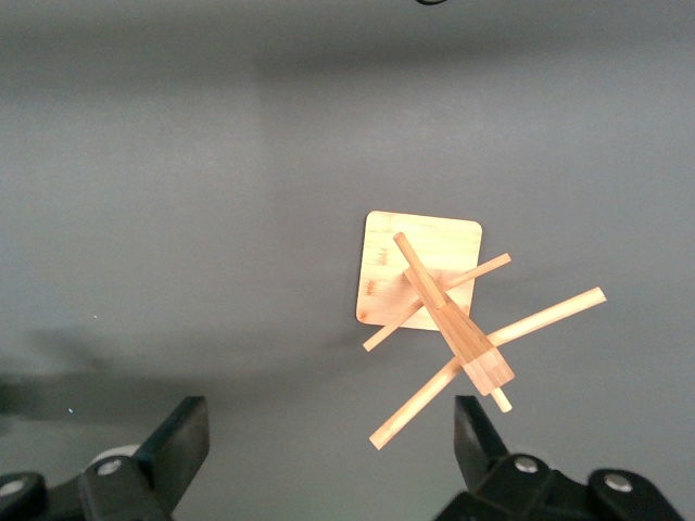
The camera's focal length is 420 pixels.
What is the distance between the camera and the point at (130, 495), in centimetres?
The camera is separated from the point at (130, 495) by 9.2 centimetres.
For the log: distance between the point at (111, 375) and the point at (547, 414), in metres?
A straight line from the point at (111, 375) to the point at (547, 414) would be 0.667 metres long.
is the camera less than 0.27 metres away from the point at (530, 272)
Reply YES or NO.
NO.
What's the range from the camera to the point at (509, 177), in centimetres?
Measured from the camera, the point at (509, 177) is 59.2 centimetres away.
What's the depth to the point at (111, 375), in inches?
From where the picture was taken, the point at (111, 375) is about 24.7 inches away.
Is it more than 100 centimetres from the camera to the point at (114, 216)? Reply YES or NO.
NO.
